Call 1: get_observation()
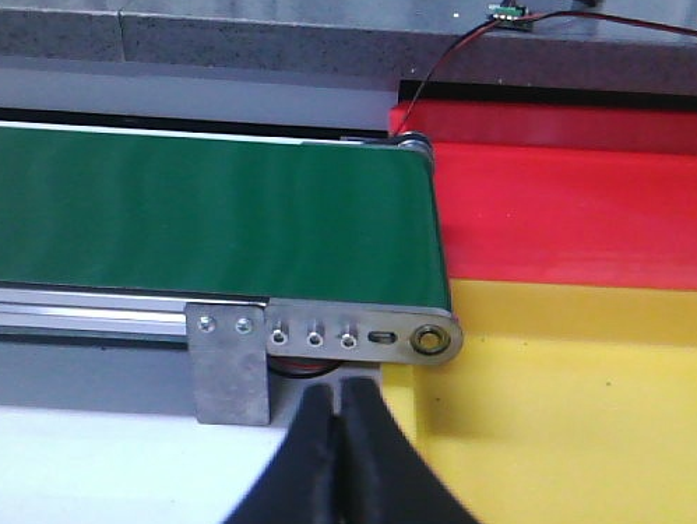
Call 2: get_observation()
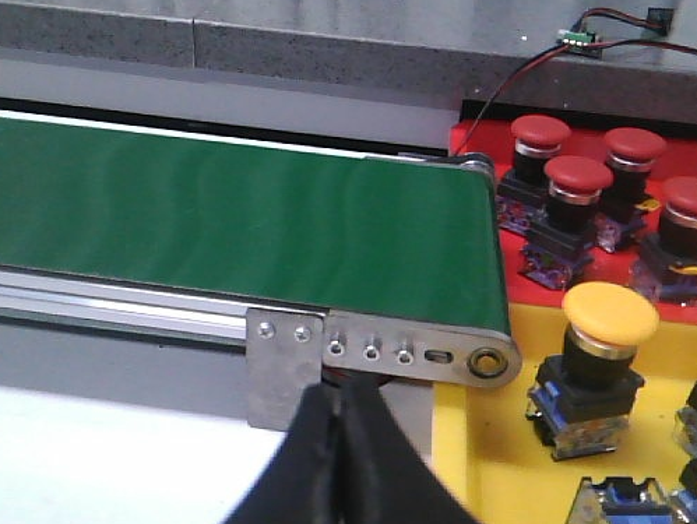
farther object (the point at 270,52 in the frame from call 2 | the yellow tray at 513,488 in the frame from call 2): point at 270,52 in the frame from call 2
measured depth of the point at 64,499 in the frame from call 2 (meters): 0.289
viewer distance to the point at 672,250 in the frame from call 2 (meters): 0.386
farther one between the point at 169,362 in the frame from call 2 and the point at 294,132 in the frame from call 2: point at 294,132 in the frame from call 2
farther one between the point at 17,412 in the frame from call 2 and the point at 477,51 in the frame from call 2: point at 477,51 in the frame from call 2
